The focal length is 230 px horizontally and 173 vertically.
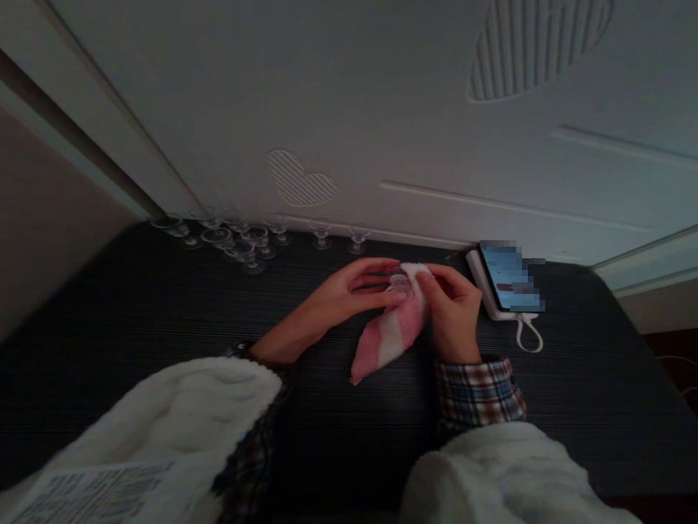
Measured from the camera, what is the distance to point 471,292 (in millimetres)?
222

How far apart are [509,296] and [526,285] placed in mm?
37

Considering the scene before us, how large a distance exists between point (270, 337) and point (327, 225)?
203 millimetres

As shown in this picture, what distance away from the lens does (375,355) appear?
24.9 cm

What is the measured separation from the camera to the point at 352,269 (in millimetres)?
240

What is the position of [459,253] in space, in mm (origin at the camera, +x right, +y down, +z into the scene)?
(198, -21, 384)

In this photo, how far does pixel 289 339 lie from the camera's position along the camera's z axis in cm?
20.0

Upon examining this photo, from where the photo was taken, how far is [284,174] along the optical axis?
0.283 m

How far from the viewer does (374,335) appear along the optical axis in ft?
0.863

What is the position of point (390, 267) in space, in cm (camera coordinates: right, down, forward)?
(4.9, 0.8, 26.4)

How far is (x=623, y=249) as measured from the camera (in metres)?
0.319

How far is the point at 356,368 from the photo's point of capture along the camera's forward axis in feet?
0.798

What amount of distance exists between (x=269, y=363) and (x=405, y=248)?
0.976 ft

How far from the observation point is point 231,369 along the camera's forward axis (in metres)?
0.176

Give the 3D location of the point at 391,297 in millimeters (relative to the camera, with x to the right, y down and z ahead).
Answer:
(40, 44, 208)
